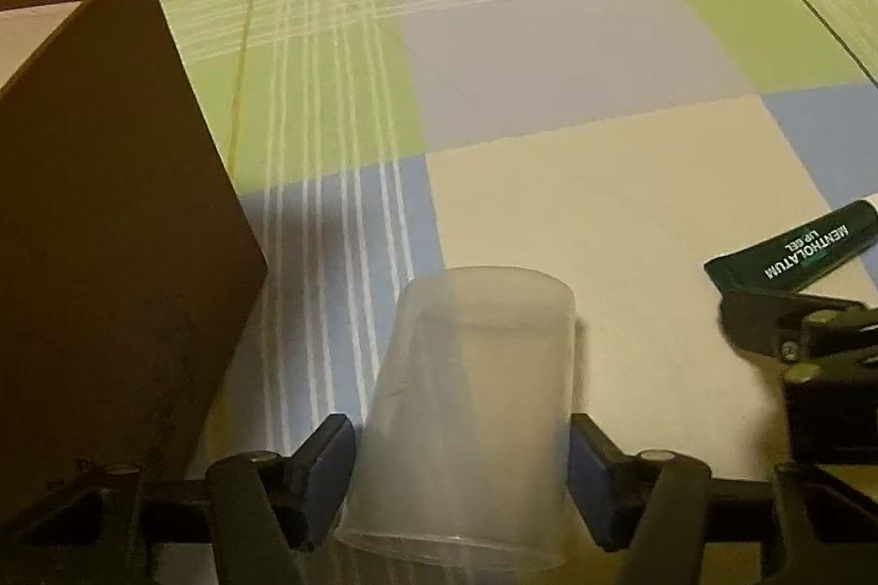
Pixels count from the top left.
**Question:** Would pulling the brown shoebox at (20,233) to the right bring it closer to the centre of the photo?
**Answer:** yes

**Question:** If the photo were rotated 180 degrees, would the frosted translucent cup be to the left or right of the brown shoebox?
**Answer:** left

